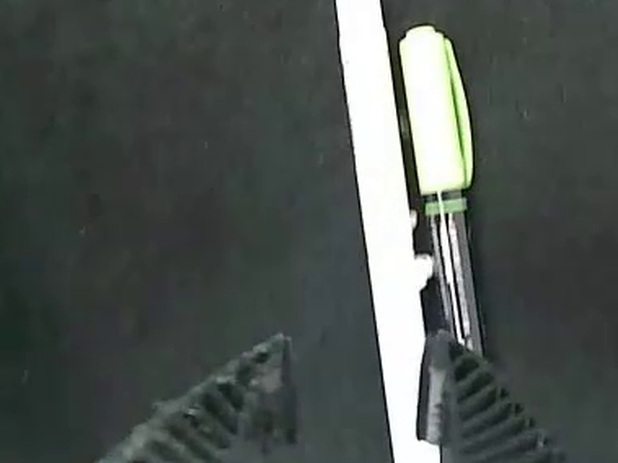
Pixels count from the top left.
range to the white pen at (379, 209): 20.0 centimeters
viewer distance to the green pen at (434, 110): 20.1 centimeters
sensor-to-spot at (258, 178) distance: 21.3 centimeters
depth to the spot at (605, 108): 20.8 centimeters
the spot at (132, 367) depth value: 21.3 centimeters
